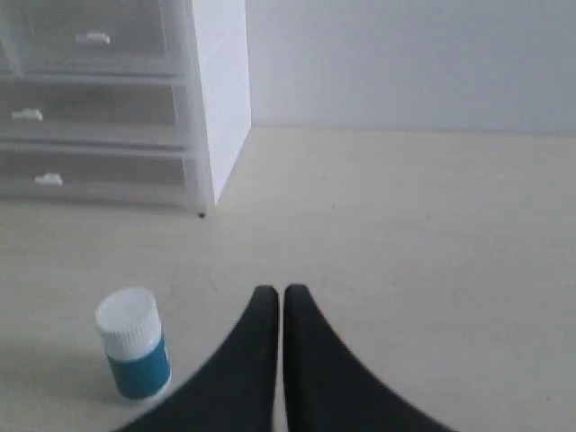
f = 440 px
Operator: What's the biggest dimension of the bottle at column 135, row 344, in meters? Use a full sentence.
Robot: The physical length of the bottle at column 135, row 344 comes to roughly 0.08 meters.
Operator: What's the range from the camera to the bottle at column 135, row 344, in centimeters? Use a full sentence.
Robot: Seen from the camera, the bottle at column 135, row 344 lies at a depth of 27 centimeters.
